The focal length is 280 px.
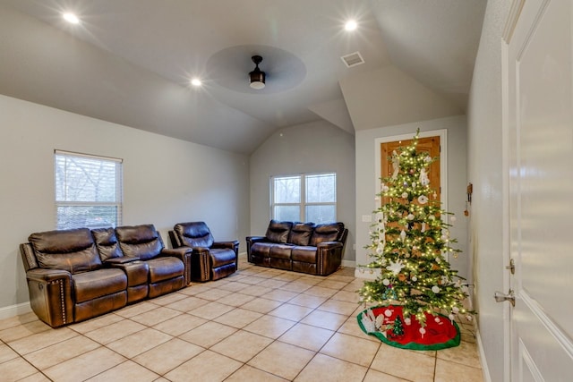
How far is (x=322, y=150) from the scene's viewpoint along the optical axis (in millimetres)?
6137

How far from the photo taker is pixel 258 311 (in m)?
3.39

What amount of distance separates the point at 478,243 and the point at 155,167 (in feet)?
16.1

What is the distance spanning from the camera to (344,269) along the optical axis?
17.8 feet

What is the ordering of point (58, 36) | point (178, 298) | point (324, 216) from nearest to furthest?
point (58, 36)
point (178, 298)
point (324, 216)

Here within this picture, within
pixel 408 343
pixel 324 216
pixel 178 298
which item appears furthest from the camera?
pixel 324 216

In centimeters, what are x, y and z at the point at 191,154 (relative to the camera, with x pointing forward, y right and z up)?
(576, -195, 75)

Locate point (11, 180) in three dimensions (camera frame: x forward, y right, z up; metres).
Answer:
(3.38, -3.31, 0.13)

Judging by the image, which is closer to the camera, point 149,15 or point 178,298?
point 149,15

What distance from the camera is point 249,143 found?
678 cm

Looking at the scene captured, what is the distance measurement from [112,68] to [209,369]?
3.69 metres

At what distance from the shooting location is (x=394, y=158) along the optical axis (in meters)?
2.99

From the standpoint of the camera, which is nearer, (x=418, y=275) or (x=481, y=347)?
(x=481, y=347)

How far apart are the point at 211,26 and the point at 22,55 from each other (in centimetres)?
211

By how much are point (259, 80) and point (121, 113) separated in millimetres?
2326

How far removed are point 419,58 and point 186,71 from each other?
2965 mm

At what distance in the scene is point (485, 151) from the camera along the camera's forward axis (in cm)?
199

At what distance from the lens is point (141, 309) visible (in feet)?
11.5

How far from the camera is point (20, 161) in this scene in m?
3.46

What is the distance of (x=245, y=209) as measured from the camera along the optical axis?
7188 millimetres

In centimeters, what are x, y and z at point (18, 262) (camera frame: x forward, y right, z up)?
(341, -326, -87)

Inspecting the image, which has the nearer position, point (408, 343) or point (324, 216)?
point (408, 343)

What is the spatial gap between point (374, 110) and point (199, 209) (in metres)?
3.91
